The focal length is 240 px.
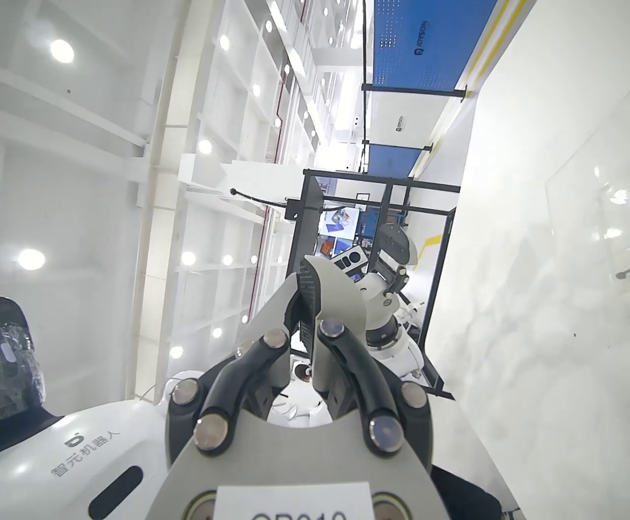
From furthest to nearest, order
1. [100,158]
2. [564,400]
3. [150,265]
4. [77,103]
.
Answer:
[150,265]
[100,158]
[77,103]
[564,400]

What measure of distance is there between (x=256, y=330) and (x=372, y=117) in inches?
180.44

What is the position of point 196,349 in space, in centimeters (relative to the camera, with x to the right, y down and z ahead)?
(-200.7, 145.9, 420.8)

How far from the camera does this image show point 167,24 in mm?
2697

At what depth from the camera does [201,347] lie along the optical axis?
14.197 ft

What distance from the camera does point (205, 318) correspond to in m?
4.340

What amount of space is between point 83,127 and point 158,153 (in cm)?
77.9

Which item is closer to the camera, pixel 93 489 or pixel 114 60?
pixel 93 489

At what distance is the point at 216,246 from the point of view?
13.890ft

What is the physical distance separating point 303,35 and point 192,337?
20.175 ft

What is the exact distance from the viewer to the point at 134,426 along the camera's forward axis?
315mm

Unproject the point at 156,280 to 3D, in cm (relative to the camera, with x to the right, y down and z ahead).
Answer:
(-202.1, 17.8, 308.8)

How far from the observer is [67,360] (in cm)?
253.0

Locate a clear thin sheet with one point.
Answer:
[576,216]

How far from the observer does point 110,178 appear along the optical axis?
2.605 meters

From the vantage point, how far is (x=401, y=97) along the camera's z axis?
10.647 ft

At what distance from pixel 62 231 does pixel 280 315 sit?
132.34 inches

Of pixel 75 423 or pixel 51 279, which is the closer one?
pixel 75 423
